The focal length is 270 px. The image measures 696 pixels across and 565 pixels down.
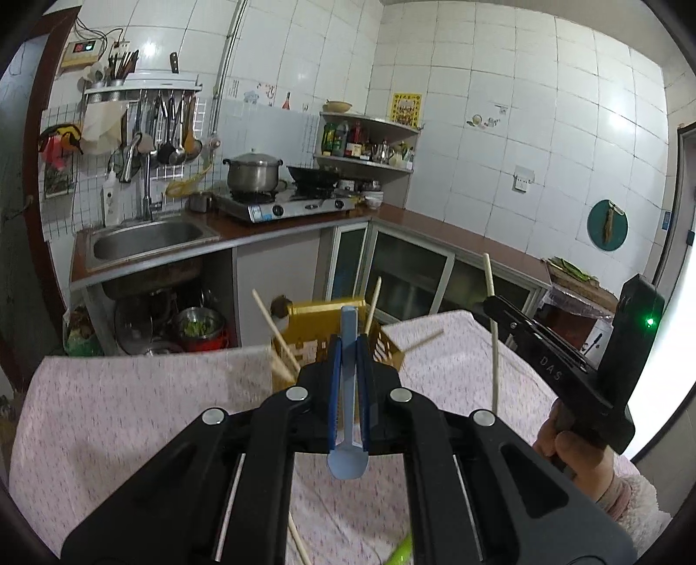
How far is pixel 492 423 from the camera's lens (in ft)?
0.20

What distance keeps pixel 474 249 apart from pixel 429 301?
40.9cm

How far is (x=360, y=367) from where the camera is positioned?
10.0 centimetres

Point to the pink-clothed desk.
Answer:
[131, 404]

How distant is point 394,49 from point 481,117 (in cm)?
97.8

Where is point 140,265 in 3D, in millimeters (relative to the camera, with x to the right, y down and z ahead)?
(-620, -34, 631)

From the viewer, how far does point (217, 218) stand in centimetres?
109.0

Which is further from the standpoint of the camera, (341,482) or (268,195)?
(268,195)

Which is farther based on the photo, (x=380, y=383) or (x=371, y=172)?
(x=371, y=172)

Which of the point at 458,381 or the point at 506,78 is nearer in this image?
the point at 458,381

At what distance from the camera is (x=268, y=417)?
0.07 m

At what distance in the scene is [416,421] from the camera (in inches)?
2.65

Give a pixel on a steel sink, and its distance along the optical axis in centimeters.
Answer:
(148,241), 86.9 centimeters

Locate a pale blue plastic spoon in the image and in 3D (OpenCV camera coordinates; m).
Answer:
[348, 417], at (0.001, 0.065, 0.112)

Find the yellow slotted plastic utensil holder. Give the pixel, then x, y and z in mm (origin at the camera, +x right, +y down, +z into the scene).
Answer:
(322, 315), at (-31, 48, 331)

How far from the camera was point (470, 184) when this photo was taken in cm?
168.0

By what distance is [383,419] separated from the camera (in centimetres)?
7.4

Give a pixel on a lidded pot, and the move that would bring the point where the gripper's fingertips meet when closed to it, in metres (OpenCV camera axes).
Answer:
[253,173], offset (-0.409, -0.489, 0.932)

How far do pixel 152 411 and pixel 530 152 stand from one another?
6.937 ft

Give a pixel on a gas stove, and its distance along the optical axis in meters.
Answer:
[287, 207], 1.140 meters

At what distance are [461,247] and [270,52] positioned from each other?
159.5 centimetres

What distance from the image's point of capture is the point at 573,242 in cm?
131.3

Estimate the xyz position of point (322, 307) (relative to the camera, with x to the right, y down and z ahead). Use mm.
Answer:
(-30, 38, 332)
